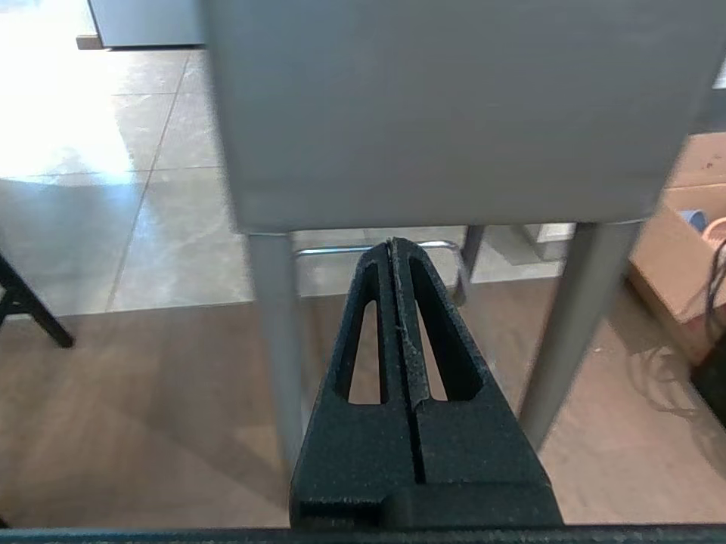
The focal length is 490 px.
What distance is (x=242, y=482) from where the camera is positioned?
2.587 feet

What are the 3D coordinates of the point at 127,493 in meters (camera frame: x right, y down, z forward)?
(-0.378, 0.357, 0.768)

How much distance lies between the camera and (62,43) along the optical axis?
2272 millimetres

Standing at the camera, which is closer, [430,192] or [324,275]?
[430,192]

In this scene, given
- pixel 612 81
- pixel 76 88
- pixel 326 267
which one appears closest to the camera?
pixel 612 81

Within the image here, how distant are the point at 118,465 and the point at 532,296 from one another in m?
0.91

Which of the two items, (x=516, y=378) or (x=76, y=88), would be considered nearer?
(x=516, y=378)

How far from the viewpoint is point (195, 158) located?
1543mm

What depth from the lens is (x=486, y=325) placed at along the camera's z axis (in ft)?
3.46

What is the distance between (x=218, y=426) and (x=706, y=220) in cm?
114.9

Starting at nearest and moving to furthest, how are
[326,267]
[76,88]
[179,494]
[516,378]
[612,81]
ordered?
1. [612,81]
2. [179,494]
3. [516,378]
4. [326,267]
5. [76,88]

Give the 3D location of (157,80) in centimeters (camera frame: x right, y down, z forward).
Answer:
(-84.4, -78.9, 197.9)

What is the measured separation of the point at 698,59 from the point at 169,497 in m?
0.86

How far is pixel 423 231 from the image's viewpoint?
129.4 centimetres

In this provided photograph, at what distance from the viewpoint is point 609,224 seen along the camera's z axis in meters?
0.46

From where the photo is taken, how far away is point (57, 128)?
5.437 feet

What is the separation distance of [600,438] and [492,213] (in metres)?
0.65

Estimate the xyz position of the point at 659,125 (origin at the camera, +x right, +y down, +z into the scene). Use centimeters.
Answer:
(23.5, -11.6, 38.9)

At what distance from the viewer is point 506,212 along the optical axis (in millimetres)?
430

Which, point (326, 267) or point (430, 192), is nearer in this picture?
point (430, 192)

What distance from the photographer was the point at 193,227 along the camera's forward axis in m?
1.28

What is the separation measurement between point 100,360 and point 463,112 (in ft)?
2.92

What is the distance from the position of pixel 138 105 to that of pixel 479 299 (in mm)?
1478
